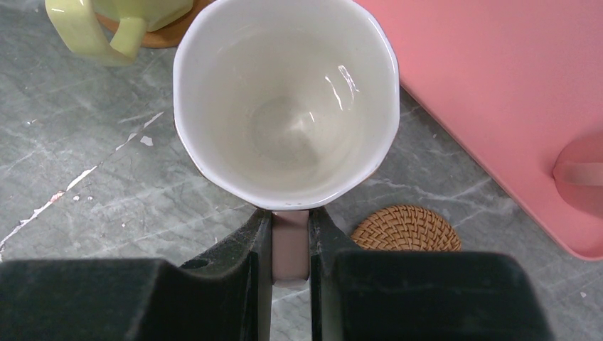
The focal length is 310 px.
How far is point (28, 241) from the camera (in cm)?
20.4
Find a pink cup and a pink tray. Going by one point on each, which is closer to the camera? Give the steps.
Pink cup: pixel (579, 166), depth ≈ 18.8 cm
Pink tray: pixel (501, 58), depth ≈ 25.0 cm
Comparison: 18.8 < 25.0
Closer to the camera: pink cup
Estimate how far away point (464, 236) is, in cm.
24.5
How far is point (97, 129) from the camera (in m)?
0.211
